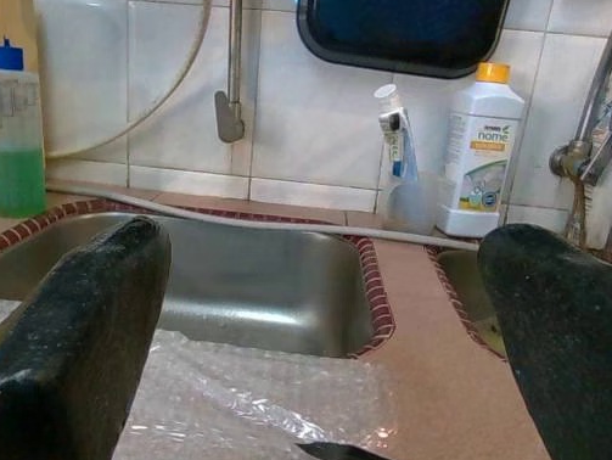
1. How much is the distance from the surface at (x=341, y=57) to the surface at (x=551, y=155)? In inches, please. Reply in plain English.
The vector from the surface at (x=341, y=57) to the surface at (x=551, y=155) has a length of 12.8in.
2. What is the direct line distance between the surface at (x=114, y=263) and the surface at (x=408, y=66)? In inches, please. Reply in plain English.
The surface at (x=114, y=263) and the surface at (x=408, y=66) are 25.0in apart.
3. So how far away from us is the surface at (x=601, y=61) in this picture? In inches, please. Reply in plain English.
From where the picture was taken, the surface at (x=601, y=61) is about 24.3in away.
4. What's the distance to the surface at (x=341, y=57) from the camera position? In inches, please. Reply in plain English.
The camera is separated from the surface at (x=341, y=57) by 25.5in.
5. Please verify whether the lens is less than 20in from the surface at (x=551, y=155). Answer yes or no.
No
